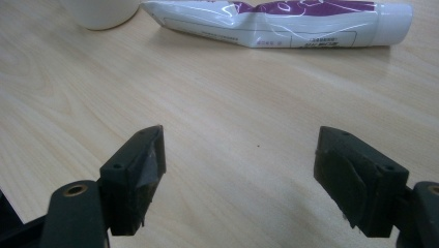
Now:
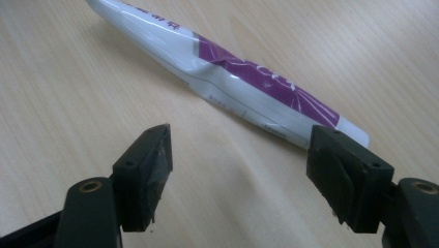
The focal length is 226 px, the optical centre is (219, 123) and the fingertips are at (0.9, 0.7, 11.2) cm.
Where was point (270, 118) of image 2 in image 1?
[314, 32]
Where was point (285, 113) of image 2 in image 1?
[323, 21]
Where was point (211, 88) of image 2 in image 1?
[256, 34]
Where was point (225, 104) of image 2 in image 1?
[272, 41]
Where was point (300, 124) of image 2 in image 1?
[341, 21]
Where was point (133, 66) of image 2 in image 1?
[189, 49]
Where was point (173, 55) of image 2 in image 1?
[216, 20]
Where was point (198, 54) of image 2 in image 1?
[236, 10]
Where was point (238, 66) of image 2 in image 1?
[270, 4]
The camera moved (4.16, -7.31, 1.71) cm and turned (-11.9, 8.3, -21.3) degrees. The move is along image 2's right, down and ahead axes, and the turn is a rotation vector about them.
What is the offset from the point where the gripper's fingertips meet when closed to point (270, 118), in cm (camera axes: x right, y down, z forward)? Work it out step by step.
Match in image 1: (314, 32)
Lens distortion: small
With the camera's turn undone = (314, 32) rotated by (11.9, -8.3, 21.3) degrees = (320, 19)
Parallax in y = 19 − 118 = -99 px
Pixels from centre = 19 − 123 = -104 px
Depth = (focal length × move down − pixels from centre × move ahead) ÷ parallax = (226 × (-7.31) − (-104) × 1.71) ÷ (-99) = (-1652.06 − (-177.84)) ÷ (-99) = -1474.22 ÷ (-99) = 14.9 cm
Right of the camera = (x − centre x) × depth ÷ focal length = (270 − 219) × 14.9 ÷ 226 = 3.4 cm
Down from the camera = (y − centre y) × depth ÷ focal length = (118 − 123) × 14.9 ÷ 226 = -0.3 cm
Offset = (right, down, depth) − fingertips = (3.4, -0.3, 14.9) − (0.9, 0.7, 11.2) = (2.5, -1.0, 3.7) cm
Between the fingers? no
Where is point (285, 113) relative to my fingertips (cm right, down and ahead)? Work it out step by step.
Match in image 1: (323, 21)
Lens distortion: small
With the camera's turn undone = (323, 21) rotated by (11.9, -8.3, 21.3) degrees = (333, 11)
Parallax in y = 11 − 113 = -102 px
Pixels from centre = 11 − 123 = -112 px
Depth = (focal length × move down − pixels from centre × move ahead) ÷ parallax = (226 × (-7.31) − (-112) × 1.71) ÷ (-102) = (-1652.06 − (-191.52)) ÷ (-102) = -1460.54 ÷ (-102) = 14.3 cm
Right of the camera = (x − centre x) × depth ÷ focal length = (285 − 219) × 14.3 ÷ 226 = 4.2 cm
Down from the camera = (y − centre y) × depth ÷ focal length = (113 − 123) × 14.3 ÷ 226 = -0.6 cm
Offset = (right, down, depth) − fingertips = (4.2, -0.6, 14.3) − (0.9, 0.7, 11.2) = (3.3, -1.3, 3.1) cm
Between the fingers? no
